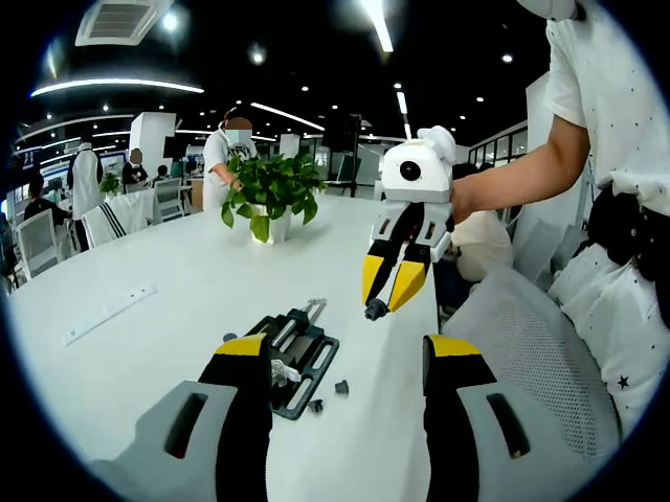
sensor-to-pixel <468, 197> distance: 26.0 cm
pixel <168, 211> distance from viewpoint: 234.4 cm
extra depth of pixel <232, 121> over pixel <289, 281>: 79.8 cm
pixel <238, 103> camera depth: 415.7 cm
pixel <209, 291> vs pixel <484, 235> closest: pixel <209, 291>
